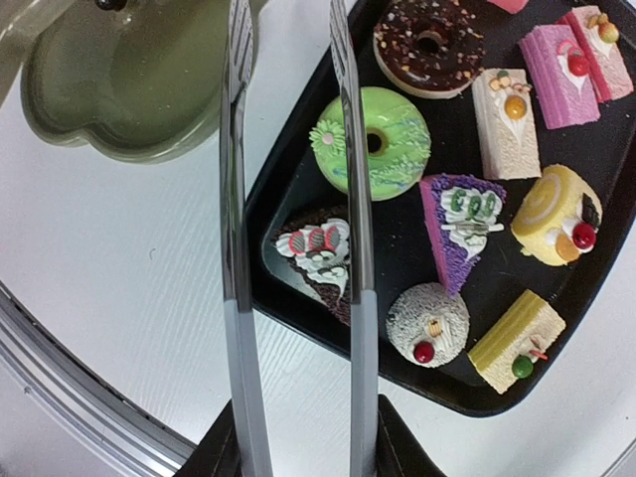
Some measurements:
Would the part of the black tray at [599, 149] survive a crop that discards the right half of the image?
1: yes 2: no
2
For 'the gripper does not have the green donut at [398, 159] on its ___ side' to be inaccurate in the camera view, which word goes in the blank, right or left?
1: right 2: left
1
